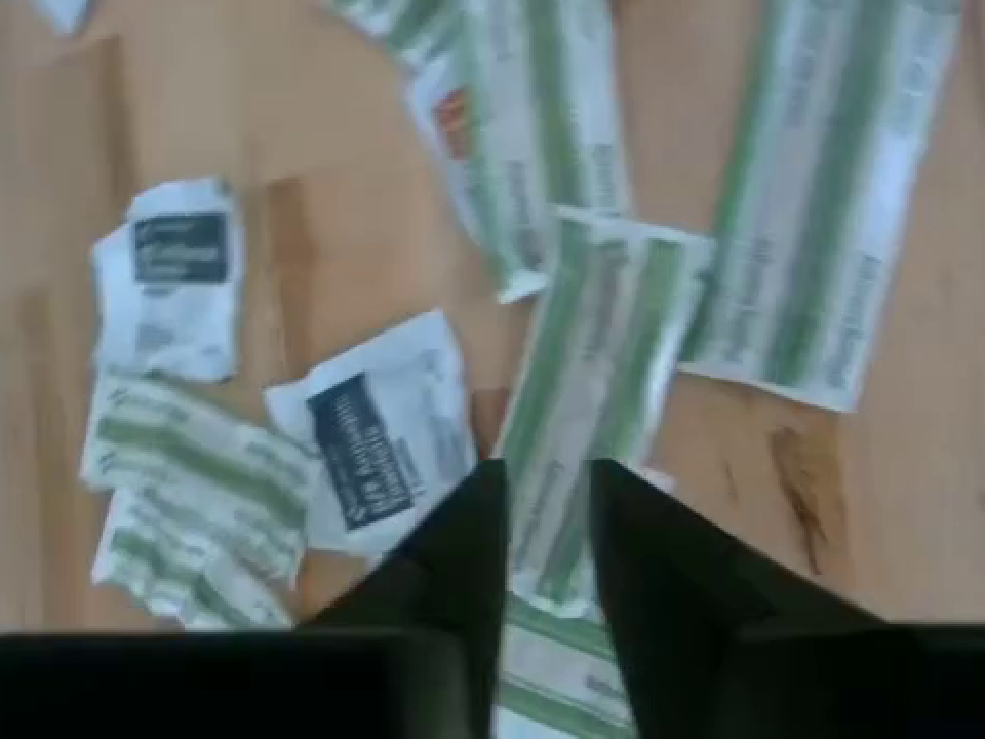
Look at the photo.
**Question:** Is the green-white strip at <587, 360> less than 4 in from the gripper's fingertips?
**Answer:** yes

